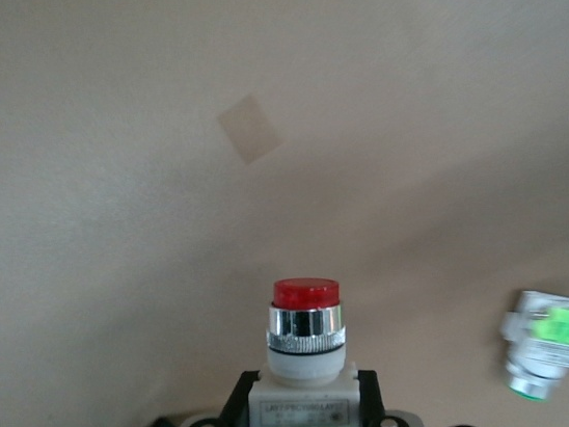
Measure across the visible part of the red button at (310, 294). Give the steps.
Physical size ≈ 2.5 cm
Edge pixels: (274, 294), (339, 294)
Size in pixels = 339 - 274 = 65 px
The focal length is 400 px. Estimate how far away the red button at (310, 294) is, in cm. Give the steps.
Distance from the camera = focal length × physical size / size in pixels = 400 × 2.5 / 65 = 15.4 cm
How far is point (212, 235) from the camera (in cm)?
23.6
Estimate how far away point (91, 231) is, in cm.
23.8
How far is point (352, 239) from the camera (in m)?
0.23
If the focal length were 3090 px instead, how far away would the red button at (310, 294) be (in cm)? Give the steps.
Distance from the camera = focal length × physical size / size in pixels = 3090 × 2.5 / 65 = 118.8 cm
